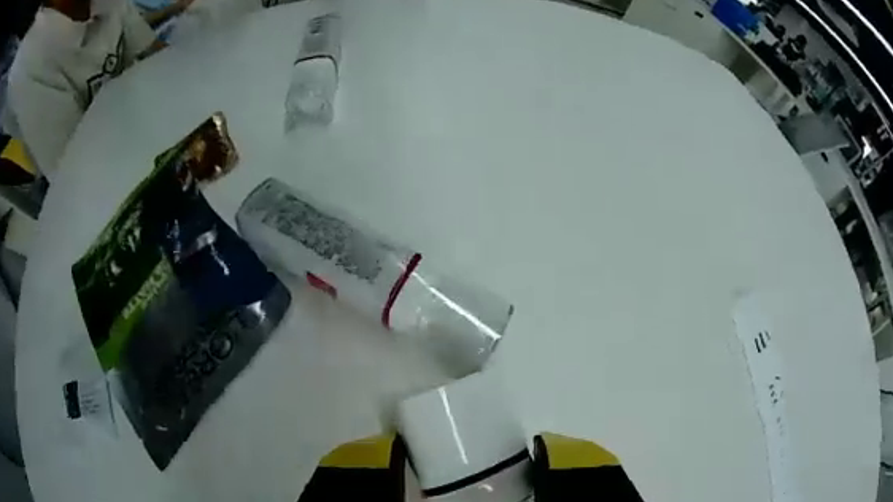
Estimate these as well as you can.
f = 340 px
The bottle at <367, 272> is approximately 28 mm in width.
